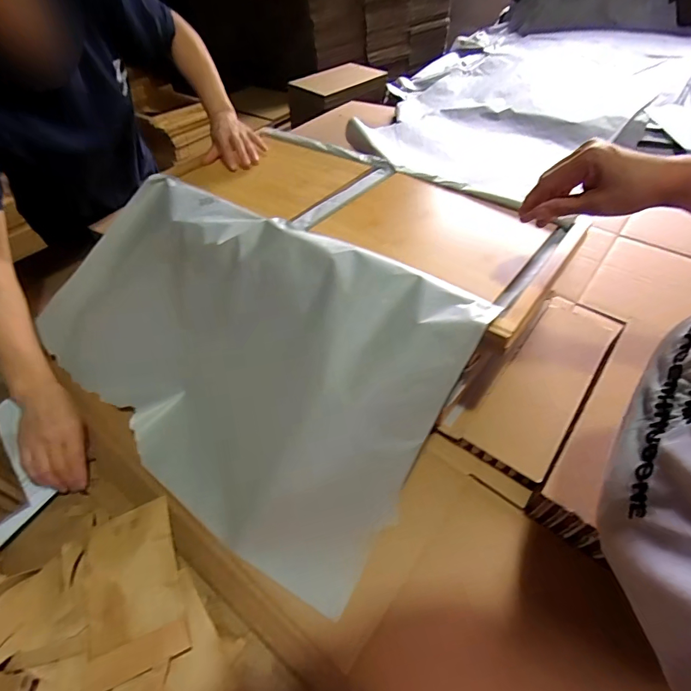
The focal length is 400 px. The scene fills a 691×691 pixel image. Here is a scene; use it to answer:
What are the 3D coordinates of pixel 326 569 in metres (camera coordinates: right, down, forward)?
(-0.021, 0.252, 0.456)

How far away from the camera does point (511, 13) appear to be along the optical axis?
2133mm

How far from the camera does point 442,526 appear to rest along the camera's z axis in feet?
1.626

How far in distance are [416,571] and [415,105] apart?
1.483 m

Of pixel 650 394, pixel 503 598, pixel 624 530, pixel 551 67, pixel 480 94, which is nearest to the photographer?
pixel 624 530

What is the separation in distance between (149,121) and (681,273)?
171.7 centimetres

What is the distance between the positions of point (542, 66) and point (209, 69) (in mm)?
1474

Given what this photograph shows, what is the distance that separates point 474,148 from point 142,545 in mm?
1269

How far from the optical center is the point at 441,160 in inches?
47.16

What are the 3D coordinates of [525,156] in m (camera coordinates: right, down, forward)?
(0.529, -0.554, 1.185)

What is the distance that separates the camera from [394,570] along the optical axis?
0.464m

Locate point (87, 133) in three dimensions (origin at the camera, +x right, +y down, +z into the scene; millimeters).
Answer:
(-445, -365, 697)

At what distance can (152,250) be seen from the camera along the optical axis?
65.0cm

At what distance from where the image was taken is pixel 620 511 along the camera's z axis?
0.287 meters

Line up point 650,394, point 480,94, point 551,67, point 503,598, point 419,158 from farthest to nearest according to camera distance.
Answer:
point 551,67 > point 480,94 > point 419,158 > point 503,598 > point 650,394

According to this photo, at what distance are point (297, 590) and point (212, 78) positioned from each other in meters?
0.982

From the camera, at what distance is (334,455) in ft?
1.484

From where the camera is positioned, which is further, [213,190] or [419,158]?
[419,158]

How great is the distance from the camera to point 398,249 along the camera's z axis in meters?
0.597

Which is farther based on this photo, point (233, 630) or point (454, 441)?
point (454, 441)

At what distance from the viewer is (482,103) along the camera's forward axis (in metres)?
1.367

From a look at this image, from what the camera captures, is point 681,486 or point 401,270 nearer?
point 681,486

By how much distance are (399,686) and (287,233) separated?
1.758ft
